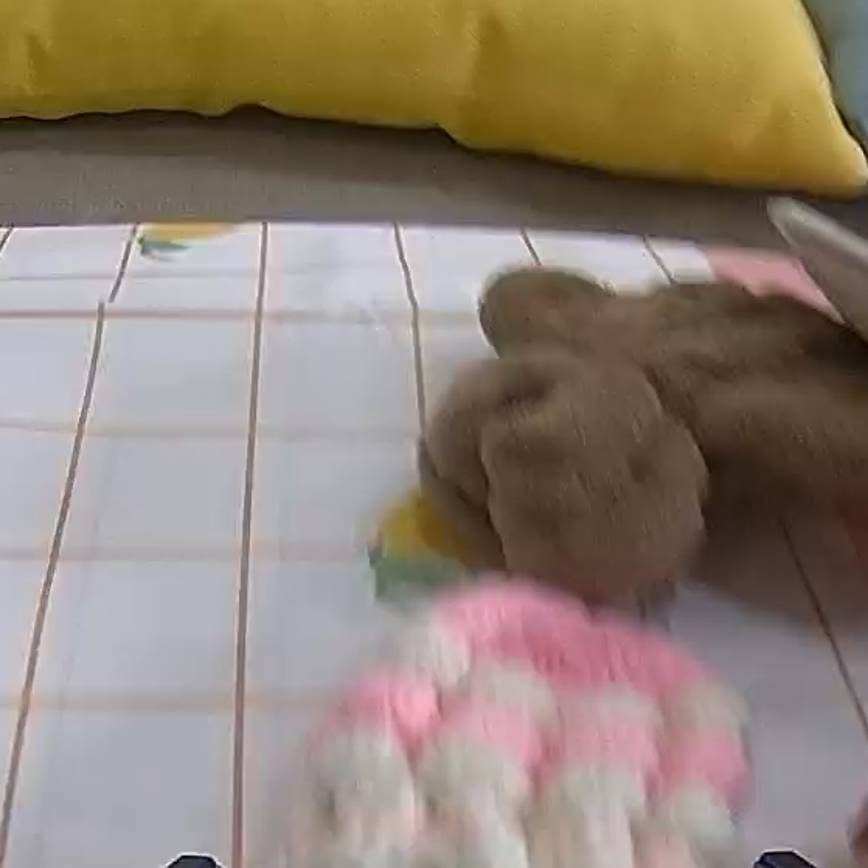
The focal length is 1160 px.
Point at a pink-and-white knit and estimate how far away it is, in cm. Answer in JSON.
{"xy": [520, 800], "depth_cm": 19.8}
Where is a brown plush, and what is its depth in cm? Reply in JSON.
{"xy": [623, 415], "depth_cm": 25.4}
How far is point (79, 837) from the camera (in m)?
0.22
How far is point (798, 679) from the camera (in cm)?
27.7
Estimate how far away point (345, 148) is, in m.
0.46
